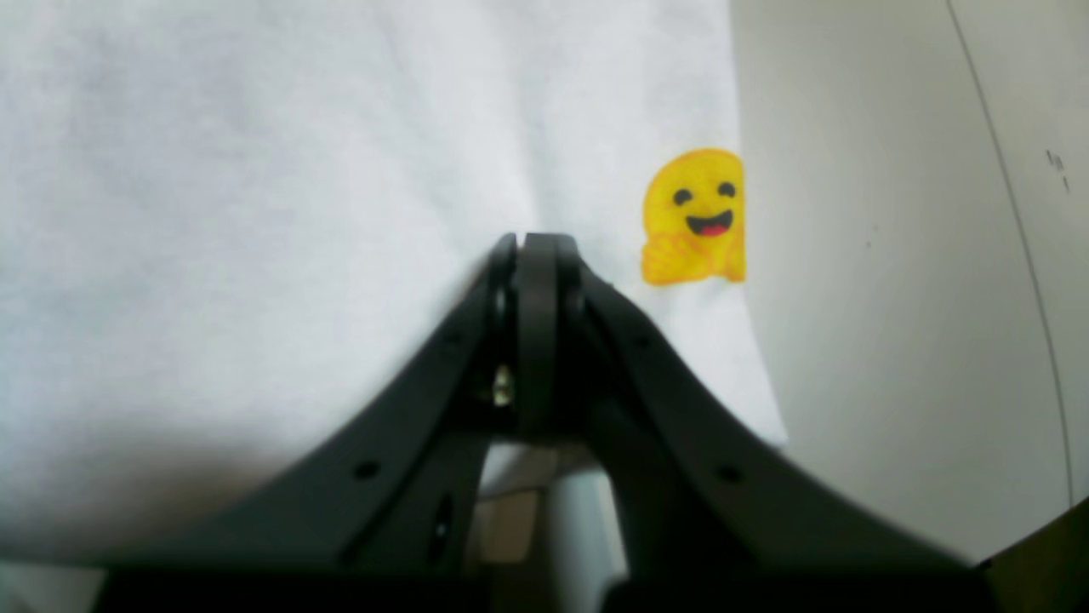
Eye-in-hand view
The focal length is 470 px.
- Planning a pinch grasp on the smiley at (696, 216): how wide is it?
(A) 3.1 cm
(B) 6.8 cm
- (A)
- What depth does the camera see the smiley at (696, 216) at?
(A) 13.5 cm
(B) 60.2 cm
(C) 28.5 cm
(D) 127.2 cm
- (A)
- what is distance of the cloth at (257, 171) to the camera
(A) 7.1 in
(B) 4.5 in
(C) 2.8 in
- (B)
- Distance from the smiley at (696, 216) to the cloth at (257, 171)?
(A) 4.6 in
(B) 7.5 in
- (A)
